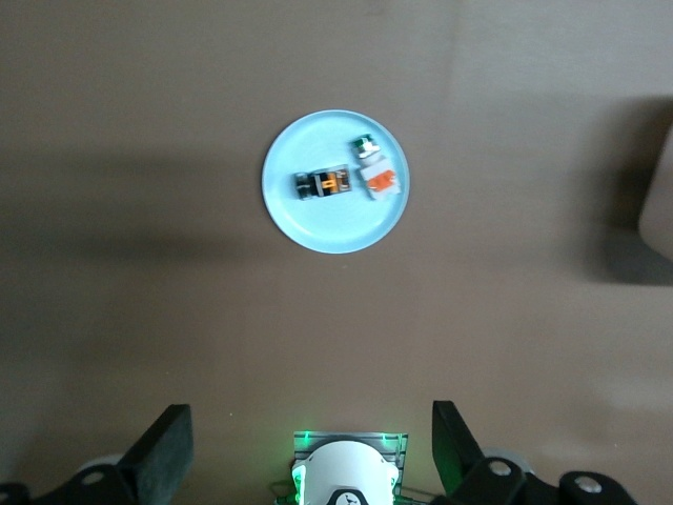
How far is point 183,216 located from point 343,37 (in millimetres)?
302

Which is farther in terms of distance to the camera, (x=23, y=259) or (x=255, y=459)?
(x=255, y=459)

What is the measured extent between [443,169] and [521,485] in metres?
0.470

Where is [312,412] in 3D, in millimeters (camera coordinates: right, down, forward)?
(-46, 259, 675)

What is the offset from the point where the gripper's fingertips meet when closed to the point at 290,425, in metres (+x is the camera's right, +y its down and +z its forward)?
(-0.073, 0.222, 0.521)

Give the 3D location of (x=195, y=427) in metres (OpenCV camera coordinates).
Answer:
(-0.245, 0.288, 0.683)

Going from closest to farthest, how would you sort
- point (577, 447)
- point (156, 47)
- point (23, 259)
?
point (156, 47) < point (23, 259) < point (577, 447)

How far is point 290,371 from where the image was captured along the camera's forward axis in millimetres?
644

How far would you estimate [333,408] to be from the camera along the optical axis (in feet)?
2.206

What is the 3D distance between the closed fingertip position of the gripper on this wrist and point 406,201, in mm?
407

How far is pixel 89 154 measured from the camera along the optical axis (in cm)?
51.3

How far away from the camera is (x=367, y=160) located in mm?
498

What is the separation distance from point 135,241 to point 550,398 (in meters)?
0.688

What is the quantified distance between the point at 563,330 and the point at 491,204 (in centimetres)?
24.1

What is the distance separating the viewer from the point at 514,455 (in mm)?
716

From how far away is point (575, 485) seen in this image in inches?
3.73

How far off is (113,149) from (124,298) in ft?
0.699

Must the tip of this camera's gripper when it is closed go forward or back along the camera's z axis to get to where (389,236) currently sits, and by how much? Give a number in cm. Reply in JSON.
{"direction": "forward", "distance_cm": 39.7}

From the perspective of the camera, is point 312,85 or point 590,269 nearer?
point 312,85

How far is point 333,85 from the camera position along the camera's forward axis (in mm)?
488

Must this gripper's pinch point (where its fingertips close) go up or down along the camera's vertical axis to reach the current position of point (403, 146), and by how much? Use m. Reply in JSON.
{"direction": "up", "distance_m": 0.202}

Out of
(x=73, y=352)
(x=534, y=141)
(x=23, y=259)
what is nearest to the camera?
(x=534, y=141)

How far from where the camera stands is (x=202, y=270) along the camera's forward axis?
0.576 m

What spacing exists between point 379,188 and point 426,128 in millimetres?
96

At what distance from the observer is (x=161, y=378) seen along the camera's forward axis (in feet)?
2.115

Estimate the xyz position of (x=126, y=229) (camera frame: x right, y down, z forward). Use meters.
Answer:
(-0.291, -0.037, 0.551)

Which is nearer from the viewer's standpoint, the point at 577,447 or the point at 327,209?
the point at 327,209
